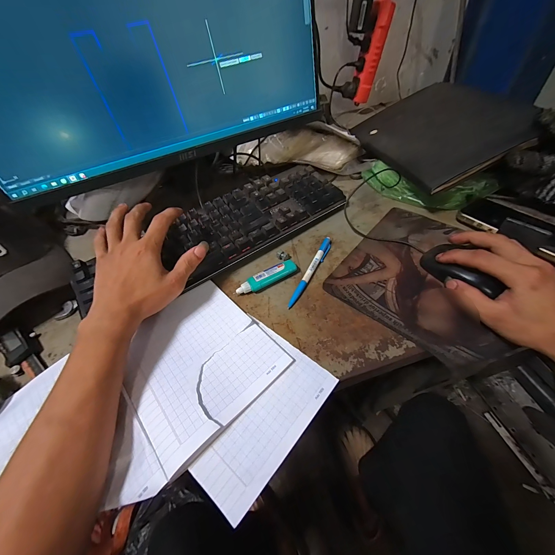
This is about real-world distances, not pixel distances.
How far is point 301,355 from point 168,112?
1.246 ft

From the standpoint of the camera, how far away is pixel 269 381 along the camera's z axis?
0.27 m

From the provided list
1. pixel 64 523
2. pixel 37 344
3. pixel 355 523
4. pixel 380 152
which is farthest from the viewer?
pixel 355 523

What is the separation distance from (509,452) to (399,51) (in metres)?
1.25

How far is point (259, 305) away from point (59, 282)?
0.989ft

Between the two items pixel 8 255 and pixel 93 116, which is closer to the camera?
pixel 93 116

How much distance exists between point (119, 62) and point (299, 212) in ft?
0.98

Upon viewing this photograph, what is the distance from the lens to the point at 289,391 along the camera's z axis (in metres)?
0.27

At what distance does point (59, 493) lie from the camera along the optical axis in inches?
7.73

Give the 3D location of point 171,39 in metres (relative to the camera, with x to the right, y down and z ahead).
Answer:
(-0.135, -0.304, 0.325)

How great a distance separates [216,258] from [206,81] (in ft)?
0.83

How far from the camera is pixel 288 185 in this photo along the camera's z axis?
0.45m

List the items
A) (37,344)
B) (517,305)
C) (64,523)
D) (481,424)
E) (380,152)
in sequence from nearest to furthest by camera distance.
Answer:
(64,523)
(517,305)
(37,344)
(380,152)
(481,424)

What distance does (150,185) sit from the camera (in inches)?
19.04

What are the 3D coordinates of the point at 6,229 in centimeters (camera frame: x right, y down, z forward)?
(-40.8, -7.3, 38.3)

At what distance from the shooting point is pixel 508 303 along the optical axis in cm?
26.8

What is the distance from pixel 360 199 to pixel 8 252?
0.56 metres

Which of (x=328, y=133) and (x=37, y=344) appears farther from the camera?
(x=328, y=133)

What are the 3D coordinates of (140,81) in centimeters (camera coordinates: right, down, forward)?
(-18.0, -25.8, 33.5)

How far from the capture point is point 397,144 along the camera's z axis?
0.46 m

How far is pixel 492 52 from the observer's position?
616 mm

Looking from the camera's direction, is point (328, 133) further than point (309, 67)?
Yes

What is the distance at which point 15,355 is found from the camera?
0.32m
